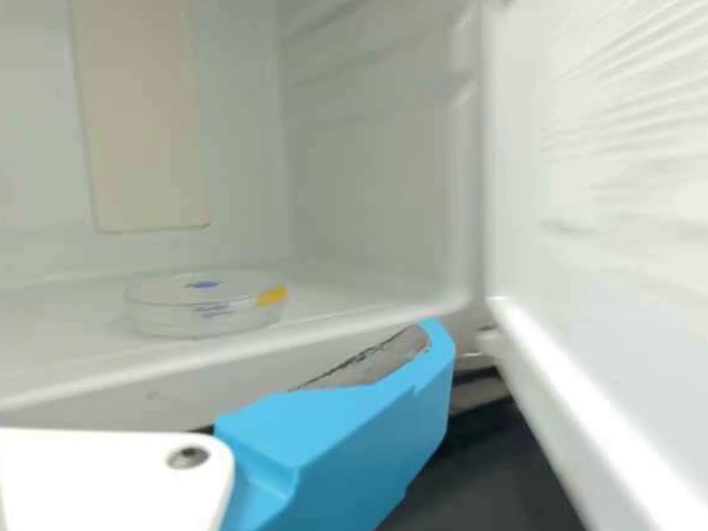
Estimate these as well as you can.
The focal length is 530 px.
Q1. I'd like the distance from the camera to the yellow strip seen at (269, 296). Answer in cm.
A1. 38.6 cm

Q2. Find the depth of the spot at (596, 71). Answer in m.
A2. 0.163 m

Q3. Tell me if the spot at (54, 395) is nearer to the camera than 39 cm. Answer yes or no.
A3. yes

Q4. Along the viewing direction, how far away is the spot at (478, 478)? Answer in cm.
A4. 26.6 cm

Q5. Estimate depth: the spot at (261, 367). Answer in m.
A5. 0.270 m

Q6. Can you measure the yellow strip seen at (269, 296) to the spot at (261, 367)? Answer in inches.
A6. 4.8 in

